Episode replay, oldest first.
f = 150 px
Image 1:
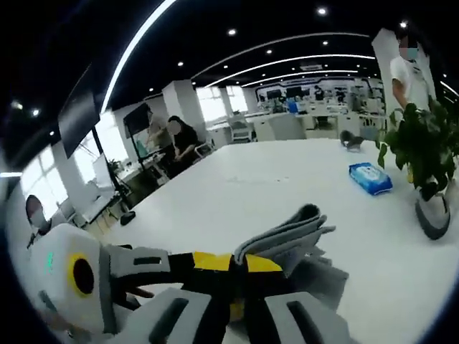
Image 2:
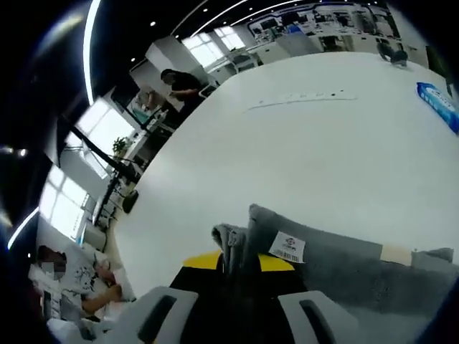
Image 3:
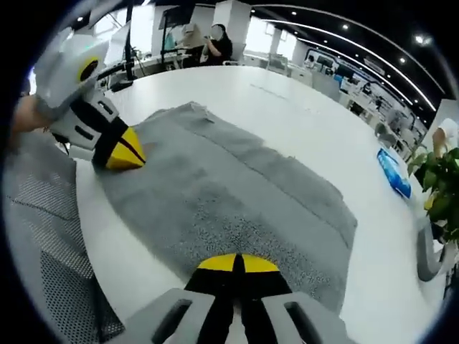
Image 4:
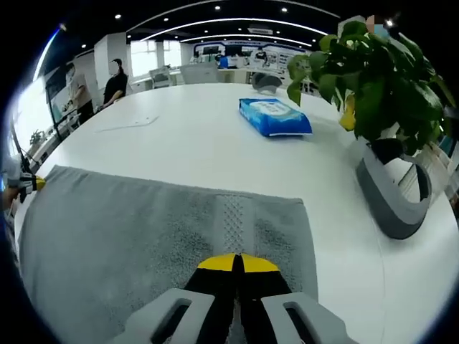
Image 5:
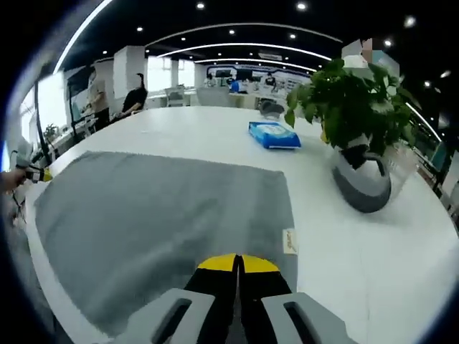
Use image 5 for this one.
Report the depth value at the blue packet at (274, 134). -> Close to 379 mm.
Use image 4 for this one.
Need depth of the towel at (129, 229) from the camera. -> Estimated at 125 mm.
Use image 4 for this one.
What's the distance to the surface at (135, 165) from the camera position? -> Roughly 201 mm from the viewpoint.
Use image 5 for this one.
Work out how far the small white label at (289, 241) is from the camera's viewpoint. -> I'd estimate 164 mm.
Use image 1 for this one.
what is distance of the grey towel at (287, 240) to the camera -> It's 122 mm away.
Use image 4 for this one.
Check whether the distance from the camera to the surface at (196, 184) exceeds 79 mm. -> yep
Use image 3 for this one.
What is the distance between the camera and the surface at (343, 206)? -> 158 mm from the camera.
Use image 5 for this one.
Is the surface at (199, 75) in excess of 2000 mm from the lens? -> yep
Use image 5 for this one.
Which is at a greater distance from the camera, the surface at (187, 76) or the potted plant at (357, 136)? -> The farther one is the surface at (187, 76).
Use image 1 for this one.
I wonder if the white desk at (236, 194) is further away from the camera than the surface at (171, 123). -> nope
